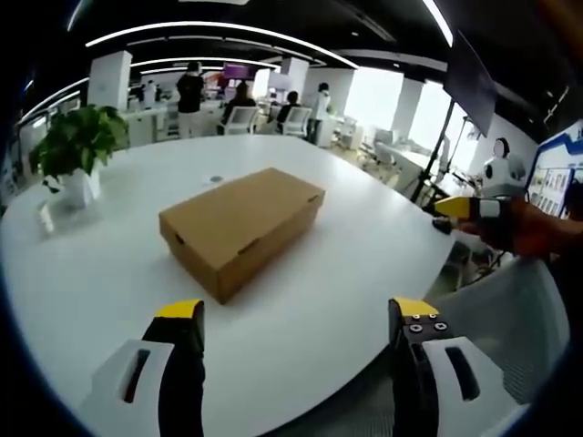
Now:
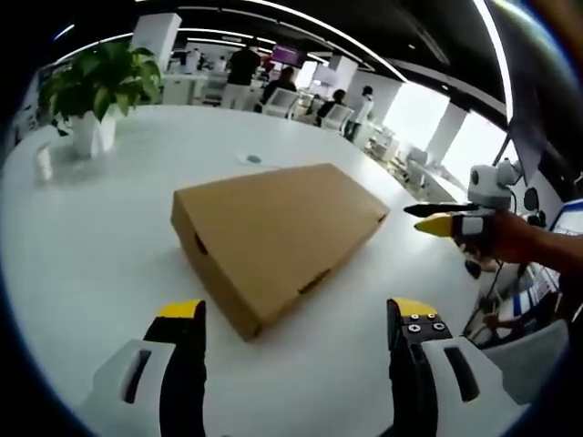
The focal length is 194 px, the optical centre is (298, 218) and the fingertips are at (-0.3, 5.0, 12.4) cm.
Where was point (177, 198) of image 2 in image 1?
[161, 217]
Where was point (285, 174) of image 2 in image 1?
[237, 183]
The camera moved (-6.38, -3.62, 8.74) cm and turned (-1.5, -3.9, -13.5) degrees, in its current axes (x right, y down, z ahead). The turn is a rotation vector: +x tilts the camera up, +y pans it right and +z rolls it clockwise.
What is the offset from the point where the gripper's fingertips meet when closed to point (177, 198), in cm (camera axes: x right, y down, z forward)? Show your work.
Match in image 1: (161, 217)
Lens distortion: too large to triangulate
Depth by eye ≈ 17.6 cm
Right of the camera ≈ -12.8 cm
Down from the camera ≈ -2.0 cm
From the fingertips = (right, down, depth) − fingertips = (-12.8, -2.0, 17.6) − (-0.3, 5.0, 12.4) = (-12.5, -7.0, 5.2) cm
Between the fingers? no
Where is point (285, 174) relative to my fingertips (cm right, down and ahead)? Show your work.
Match in image 1: (237, 183)
Lens distortion: too large to triangulate
Depth by eye ≈ 27.9 cm
Right of the camera = (x − centre x) × depth / focal length = (285 − 298) × 27.9 / 194 = -1.9 cm
Down from the camera = (y − centre y) × depth / focal length = (174 − 218) × 27.9 / 194 = -6.3 cm
From the fingertips = (right, down, depth) − fingertips = (-1.9, -6.3, 27.9) − (-0.3, 5.0, 12.4) = (-1.6, -11.3, 15.5) cm
Between the fingers? no
